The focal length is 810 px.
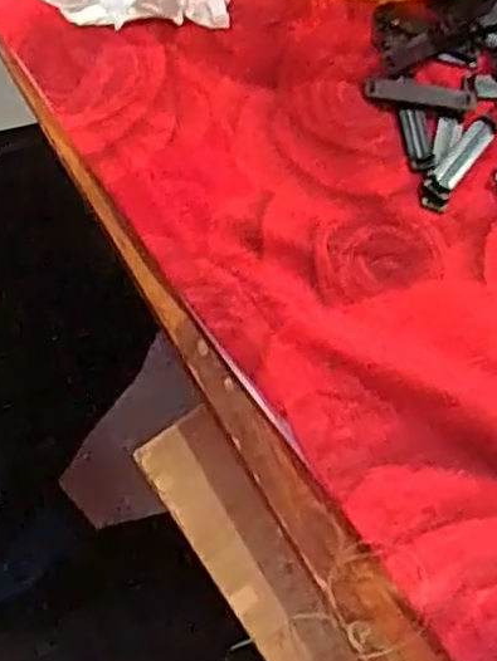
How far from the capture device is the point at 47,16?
309 millimetres

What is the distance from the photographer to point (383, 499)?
0.31 m

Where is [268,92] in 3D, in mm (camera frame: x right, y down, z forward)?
(9, -99, 326)

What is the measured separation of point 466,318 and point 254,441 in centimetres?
9.5

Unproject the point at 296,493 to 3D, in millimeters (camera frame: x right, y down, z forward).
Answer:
(16, 57, 307)

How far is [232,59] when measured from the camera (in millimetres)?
328

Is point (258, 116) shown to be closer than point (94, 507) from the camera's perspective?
Yes

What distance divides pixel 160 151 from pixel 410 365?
0.13m

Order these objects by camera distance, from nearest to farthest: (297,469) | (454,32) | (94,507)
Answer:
(297,469)
(454,32)
(94,507)

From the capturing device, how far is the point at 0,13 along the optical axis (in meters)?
0.31

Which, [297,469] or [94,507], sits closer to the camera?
[297,469]

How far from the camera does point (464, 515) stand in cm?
31.2

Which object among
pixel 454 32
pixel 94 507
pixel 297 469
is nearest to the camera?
pixel 297 469

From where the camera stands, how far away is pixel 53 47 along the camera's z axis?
0.31 meters

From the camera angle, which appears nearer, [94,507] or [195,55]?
[195,55]

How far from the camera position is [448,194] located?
0.33 metres

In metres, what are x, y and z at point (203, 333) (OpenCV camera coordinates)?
(-0.017, 0.001, 0.309)

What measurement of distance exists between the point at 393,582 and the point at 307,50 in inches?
8.11

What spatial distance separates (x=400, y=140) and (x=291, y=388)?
11.3 cm

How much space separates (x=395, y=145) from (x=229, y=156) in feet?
0.23

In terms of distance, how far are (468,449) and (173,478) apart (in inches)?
4.31

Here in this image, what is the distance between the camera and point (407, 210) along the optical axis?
1.077 feet

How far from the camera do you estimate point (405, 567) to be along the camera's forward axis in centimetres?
30.5
